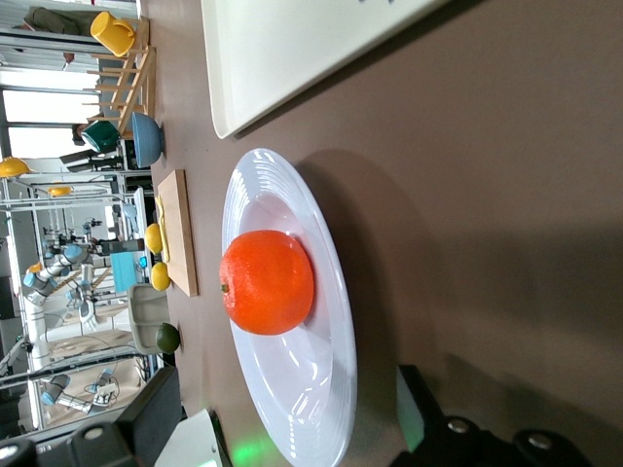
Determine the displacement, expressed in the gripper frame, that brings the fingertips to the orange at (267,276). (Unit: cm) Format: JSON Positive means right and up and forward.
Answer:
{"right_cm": -1.8, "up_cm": 2.5, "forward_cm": 7.5}
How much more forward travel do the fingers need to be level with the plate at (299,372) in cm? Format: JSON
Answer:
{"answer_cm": 11.2}
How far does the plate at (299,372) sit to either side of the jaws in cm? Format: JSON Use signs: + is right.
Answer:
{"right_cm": 0.1}
